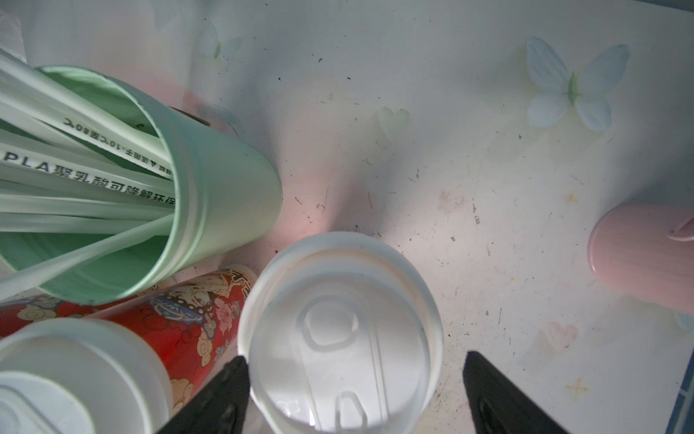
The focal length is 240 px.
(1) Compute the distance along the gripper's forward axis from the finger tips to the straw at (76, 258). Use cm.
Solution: About 4.3 cm.
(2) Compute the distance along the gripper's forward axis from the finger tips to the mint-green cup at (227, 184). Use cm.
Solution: About 8.9 cm.
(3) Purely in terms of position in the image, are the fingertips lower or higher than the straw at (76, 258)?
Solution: Lower.
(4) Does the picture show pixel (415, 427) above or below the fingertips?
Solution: Below.
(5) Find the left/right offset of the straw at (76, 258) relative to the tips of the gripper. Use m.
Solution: Left by 0.146 m.
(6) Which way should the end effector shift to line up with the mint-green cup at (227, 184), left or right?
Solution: Left.
